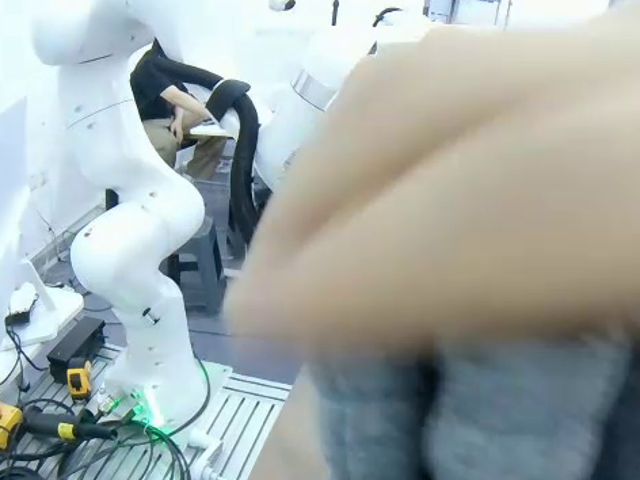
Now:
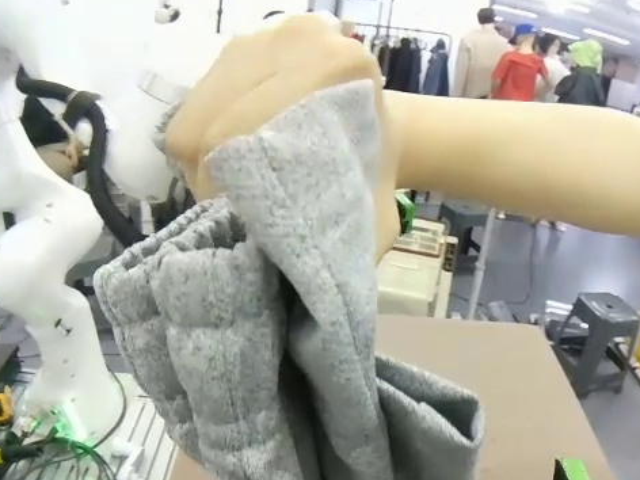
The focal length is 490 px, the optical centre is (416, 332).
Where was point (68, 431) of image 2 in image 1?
[145, 416]
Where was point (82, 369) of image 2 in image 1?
[167, 357]
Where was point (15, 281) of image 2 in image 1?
[105, 265]
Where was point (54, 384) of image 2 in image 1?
[137, 369]
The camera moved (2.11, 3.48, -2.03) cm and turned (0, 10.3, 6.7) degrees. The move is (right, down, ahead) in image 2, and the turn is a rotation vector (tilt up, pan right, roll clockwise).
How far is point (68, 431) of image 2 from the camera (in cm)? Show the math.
Same point in image 1: (145, 416)
Lens distortion: too large to triangulate
Depth ≈ 66.5 cm
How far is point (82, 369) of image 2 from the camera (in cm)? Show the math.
Same point in image 1: (167, 357)
Lens distortion: too large to triangulate
Depth ≈ 66.5 cm
